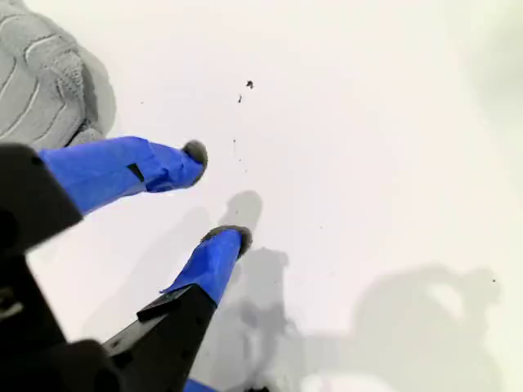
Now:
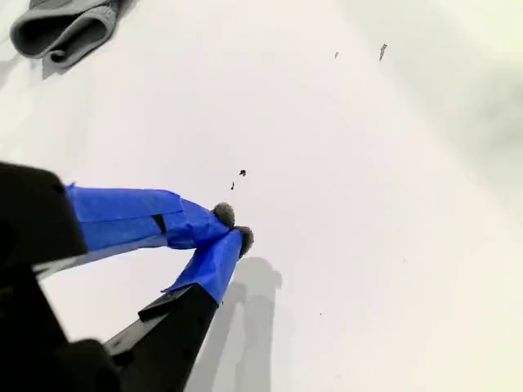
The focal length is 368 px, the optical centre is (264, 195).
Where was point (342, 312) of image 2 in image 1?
[348, 227]
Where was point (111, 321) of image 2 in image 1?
[148, 219]
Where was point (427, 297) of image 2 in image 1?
[419, 221]
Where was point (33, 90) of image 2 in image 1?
out of view
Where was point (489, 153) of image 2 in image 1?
[501, 95]
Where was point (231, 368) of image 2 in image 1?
[255, 262]
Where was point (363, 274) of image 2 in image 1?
[368, 198]
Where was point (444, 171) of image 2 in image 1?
[455, 109]
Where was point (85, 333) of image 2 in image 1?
[126, 227]
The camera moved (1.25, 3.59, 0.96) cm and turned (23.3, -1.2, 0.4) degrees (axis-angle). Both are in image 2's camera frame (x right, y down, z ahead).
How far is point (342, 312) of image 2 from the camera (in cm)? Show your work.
Same point in image 1: (348, 227)
Lens distortion: small
With the camera's turn undone = (348, 227) rotated by (-23.3, 1.2, -0.4) degrees = (369, 393)
Shift in y = 393 - 312 = 81 px
Pixels from centre = 393 - 195 = 198 px
Depth = (focal length * move down - pixels from centre * move ahead) / shift = (368 * 3.59 - 198 * 0.96) / 81 = (1321.12 - 190.08) / 81 = 1131.04 / 81 = 14.0 cm
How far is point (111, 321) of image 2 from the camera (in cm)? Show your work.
Same point in image 1: (148, 219)
Lens distortion: small
With the camera's turn undone = (148, 219) rotated by (-23.3, 1.2, -0.4) degrees = (144, 383)
Shift in y = 383 - 321 = 62 px
Pixels from centre = 383 - 195 = 188 px
Depth = (focal length * move down - pixels from centre * move ahead) / shift = (368 * 3.59 - 188 * 0.96) / 62 = (1321.12 - 180.48) / 62 = 1140.64 / 62 = 18.4 cm
